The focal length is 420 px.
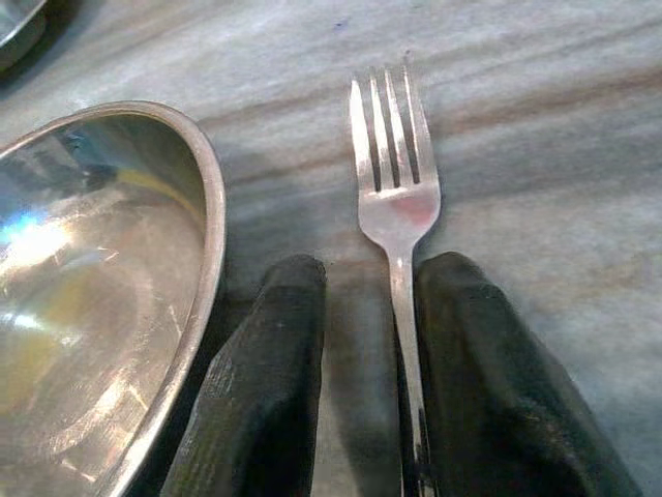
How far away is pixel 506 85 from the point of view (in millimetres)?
124

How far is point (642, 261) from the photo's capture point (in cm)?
8.9

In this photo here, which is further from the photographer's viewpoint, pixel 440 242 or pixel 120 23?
pixel 120 23

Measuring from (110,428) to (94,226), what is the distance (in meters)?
0.073

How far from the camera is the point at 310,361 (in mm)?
66

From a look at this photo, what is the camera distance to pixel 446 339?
0.237 ft

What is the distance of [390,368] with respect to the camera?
0.095 m

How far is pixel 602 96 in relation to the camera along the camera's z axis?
11.1 centimetres

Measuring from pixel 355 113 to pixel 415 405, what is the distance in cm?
9.2

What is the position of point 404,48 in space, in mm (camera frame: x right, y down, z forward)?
(26, -68, 148)

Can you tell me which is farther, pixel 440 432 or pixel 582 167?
pixel 582 167

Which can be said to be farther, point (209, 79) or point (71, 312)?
point (209, 79)

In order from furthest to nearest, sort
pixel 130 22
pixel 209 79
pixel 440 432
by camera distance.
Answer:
pixel 130 22 → pixel 209 79 → pixel 440 432

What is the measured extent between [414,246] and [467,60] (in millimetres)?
70

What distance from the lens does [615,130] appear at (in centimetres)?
10.5

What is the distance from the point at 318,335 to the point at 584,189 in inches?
2.95

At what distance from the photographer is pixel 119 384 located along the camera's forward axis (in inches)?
4.74

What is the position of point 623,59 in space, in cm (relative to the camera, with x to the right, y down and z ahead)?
(8.0, -5.0, 11.4)

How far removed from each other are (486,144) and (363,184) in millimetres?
36

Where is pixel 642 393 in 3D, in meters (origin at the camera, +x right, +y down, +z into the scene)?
(0.058, 0.028, 0.078)

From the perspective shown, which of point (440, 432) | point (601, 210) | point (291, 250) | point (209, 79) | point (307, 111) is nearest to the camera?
point (440, 432)

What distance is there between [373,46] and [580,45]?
6.7 cm

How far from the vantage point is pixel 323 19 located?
0.569ft
